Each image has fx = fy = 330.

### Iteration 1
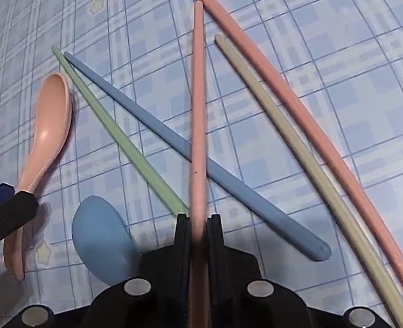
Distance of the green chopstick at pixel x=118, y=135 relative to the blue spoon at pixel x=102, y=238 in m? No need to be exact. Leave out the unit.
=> 0.06
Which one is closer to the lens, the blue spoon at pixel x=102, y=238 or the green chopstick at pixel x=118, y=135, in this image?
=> blue spoon

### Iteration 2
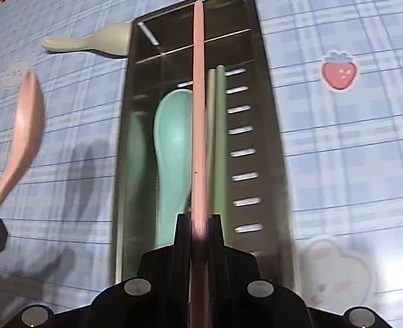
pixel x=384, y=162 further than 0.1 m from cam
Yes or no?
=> Yes.
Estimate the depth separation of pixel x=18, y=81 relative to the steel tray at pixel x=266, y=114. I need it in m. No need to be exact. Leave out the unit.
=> 0.18
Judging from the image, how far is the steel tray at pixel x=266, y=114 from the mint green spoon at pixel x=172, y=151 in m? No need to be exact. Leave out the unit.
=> 0.06

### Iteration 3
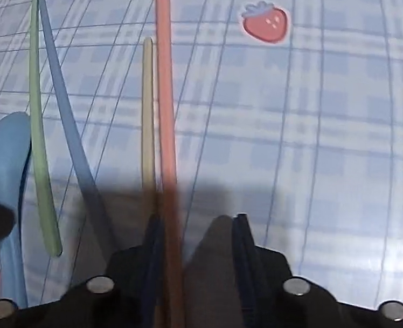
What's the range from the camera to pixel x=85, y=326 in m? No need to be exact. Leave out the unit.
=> 0.06
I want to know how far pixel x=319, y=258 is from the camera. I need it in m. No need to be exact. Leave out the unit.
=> 0.13
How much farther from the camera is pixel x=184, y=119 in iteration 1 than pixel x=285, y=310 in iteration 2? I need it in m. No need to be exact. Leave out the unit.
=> 0.10
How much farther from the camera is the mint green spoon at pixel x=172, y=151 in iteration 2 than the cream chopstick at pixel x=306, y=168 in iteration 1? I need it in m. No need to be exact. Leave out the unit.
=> 0.06
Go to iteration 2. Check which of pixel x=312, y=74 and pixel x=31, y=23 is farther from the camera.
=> pixel x=31, y=23
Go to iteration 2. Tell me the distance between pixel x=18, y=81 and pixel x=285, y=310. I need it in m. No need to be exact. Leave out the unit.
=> 0.39
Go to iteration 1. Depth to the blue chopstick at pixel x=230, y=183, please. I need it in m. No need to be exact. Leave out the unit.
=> 0.15
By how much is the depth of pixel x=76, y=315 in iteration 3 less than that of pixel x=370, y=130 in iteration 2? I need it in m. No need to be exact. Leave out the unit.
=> 0.11
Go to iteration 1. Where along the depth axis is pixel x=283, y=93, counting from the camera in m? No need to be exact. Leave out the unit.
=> 0.15
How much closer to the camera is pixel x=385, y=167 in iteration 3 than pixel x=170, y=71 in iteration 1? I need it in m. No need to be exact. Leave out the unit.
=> 0.06
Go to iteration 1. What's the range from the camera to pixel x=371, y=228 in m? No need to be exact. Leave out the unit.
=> 0.12
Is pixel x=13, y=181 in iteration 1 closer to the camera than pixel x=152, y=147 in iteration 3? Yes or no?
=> No.
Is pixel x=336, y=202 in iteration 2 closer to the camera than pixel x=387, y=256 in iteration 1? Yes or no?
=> No.
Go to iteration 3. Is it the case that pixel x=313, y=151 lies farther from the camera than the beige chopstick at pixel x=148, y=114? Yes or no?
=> No.
